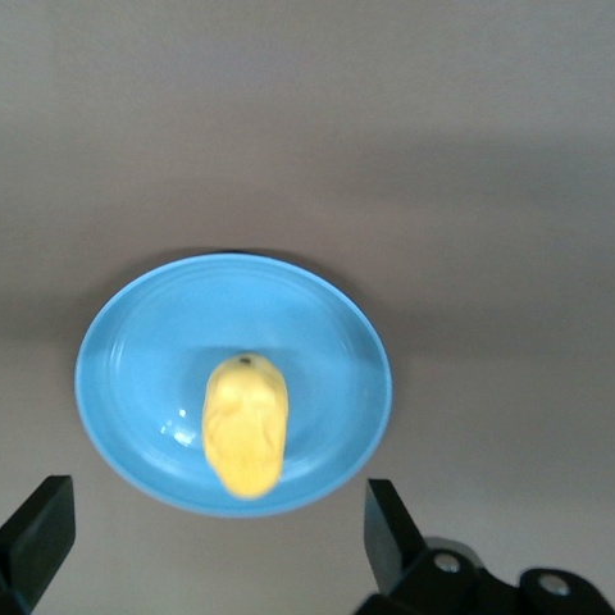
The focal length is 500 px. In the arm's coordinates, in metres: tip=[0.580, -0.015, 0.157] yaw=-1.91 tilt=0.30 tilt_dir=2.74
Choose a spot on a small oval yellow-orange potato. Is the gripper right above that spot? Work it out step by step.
Small oval yellow-orange potato: at (246, 391)
Spot straight below the gripper: (240, 304)
Gap right in the picture ≈ 0.003 m
Gap up in the picture ≈ -0.037 m
Picture right, in the arm's axes = (cos(yaw), sin(yaw)) = (cos(-1.91), sin(-1.91)) = (-0.333, -0.943)
Picture up, in the arm's axes = (-sin(yaw), cos(yaw)) = (0.943, -0.333)
Move = gap right * picture right + gap up * picture up = 0.003 * (-0.333, -0.943) + (-0.037) * (0.943, -0.333) = (-0.036, 0.009) m
New position = tip + move = (0.580, -0.015) + (-0.036, 0.009) = (0.544, -0.006) m
Distance to move = sqrt((-0.036)^2 + 0.009^2) = 0.037 m
Lined up (within 0.02 m)? 0.037 >= 0.02, so no
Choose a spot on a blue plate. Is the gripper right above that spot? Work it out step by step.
Blue plate: at (197, 310)
Spot straight below the gripper: (240, 304)
Gap right in the picture ≈ -0.026 m
Gap up in the picture ≈ -0.004 m
Picture right, in the arm's axes = (cos(yaw), sin(yaw)) = (cos(-1.91), sin(-1.91)) = (-0.333, -0.943)
Picture up, in the arm's axes = (-sin(yaw), cos(yaw)) = (0.943, -0.333)
Move = gap right * picture right + gap up * picture up = -0.026 * (-0.333, -0.943) + (-0.004) * (0.943, -0.333) = (0.005, 0.026) m
New position = tip + move = (0.580, -0.015) + (0.005, 0.026) = (0.585, 0.011) m
Distance to move = sqrt(0.005^2 + 0.026^2) = 0.026 m
Lined up (within 0.02 m)? 0.026 >= 0.02, so no
